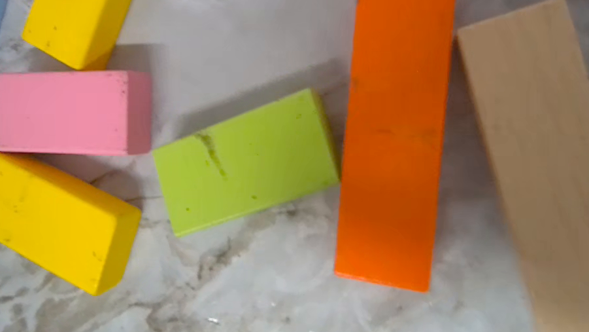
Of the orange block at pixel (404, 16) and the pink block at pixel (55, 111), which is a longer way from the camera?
the pink block
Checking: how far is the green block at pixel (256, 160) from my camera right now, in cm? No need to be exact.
14 cm
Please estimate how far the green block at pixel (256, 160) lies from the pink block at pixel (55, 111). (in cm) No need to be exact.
8 cm
